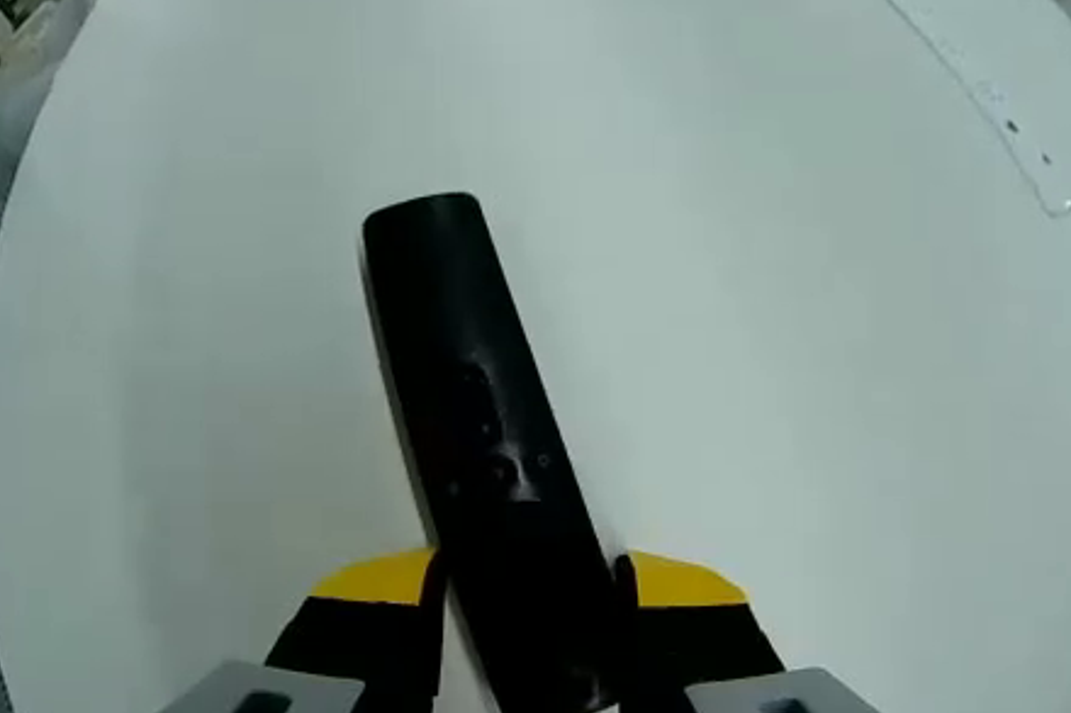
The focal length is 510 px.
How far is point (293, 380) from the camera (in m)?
0.142
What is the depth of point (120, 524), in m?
0.122
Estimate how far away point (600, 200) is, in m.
0.164
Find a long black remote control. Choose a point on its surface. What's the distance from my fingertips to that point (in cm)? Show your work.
Where the fingertips would meet: at (567, 513), depth ≈ 12.8 cm
Long black remote control: at (502, 495), depth ≈ 11.2 cm
Forward = object depth - fingertip depth = 11.2 - 12.8 = -1.6 cm
Right of the fingertips ≈ -1.6 cm
Down from the fingertips ≈ -1.1 cm
Total distance = √(forward² + right² + down²) = √((-1.6)² + (-1.6)² + (-1.1)²) = 2.5 cm
